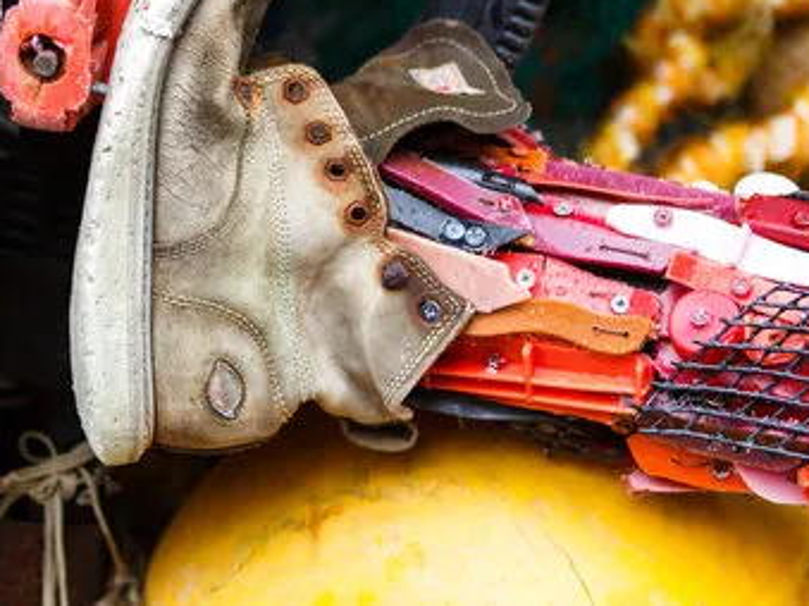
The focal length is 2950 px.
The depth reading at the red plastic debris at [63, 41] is 4 ft.
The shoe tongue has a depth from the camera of 4 ft.
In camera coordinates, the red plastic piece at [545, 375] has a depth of 4 ft.
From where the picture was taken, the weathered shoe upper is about 4 ft away.
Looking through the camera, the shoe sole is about 4 ft away.
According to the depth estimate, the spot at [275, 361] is 4 ft from the camera.
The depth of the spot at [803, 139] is 6 ft.
